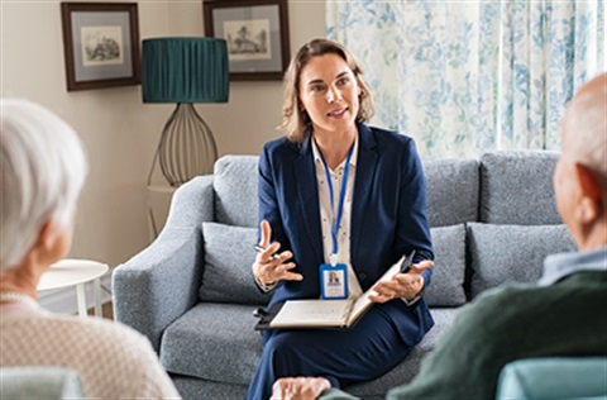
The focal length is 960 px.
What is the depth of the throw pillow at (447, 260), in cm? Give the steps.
Edge pixels: (445, 226), (445, 307)
Physical span ≈ 28.4 cm
Span in the image = 307 − 226 = 81 px
Distance from the camera = focal length × physical span / span in the image = 960 × 28.4 / 81 = 336.6 cm
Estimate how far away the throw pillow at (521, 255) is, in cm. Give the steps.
Edge pixels: (468, 249), (575, 249)
Physical span ≈ 37.3 cm
Span in the image = 575 − 468 = 107 px
Distance from the camera = focal length × physical span / span in the image = 960 × 37.3 / 107 = 334.7 cm
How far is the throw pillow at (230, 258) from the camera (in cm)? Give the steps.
Edge pixels: (234, 226), (234, 303)
Physical span ≈ 28.6 cm
Span in the image = 303 − 226 = 77 px
Distance from the camera = focal length × physical span / span in the image = 960 × 28.6 / 77 = 356.6 cm
